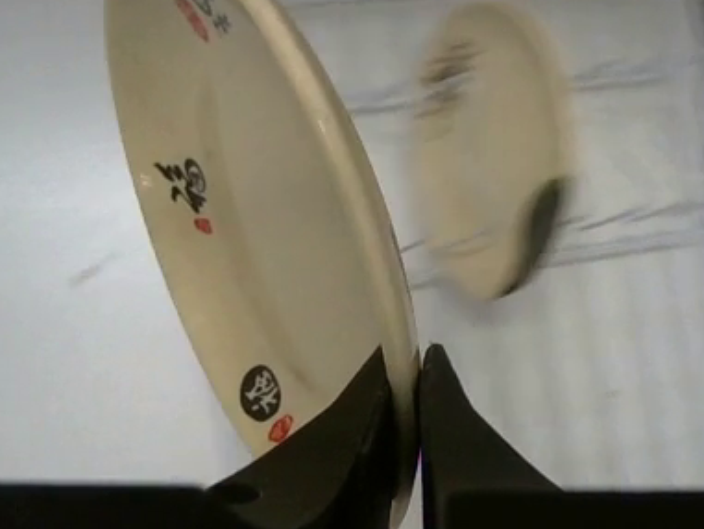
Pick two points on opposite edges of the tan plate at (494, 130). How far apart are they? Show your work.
Real size ~ 14.3 cm
Edges: (494, 2), (494, 296)
Size in pixels = 296 - 2 = 294 px
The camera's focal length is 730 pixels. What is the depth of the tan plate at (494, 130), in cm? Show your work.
Distance from the camera = focal length * real size / size in pixels = 730 * 14.3 / 294 = 35.5 cm
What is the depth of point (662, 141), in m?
0.477
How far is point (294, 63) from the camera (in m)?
0.127
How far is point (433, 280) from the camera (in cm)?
44.2
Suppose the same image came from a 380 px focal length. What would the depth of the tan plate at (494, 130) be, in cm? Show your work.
Distance from the camera = focal length * real size / size in pixels = 380 * 14.3 / 294 = 18.5 cm
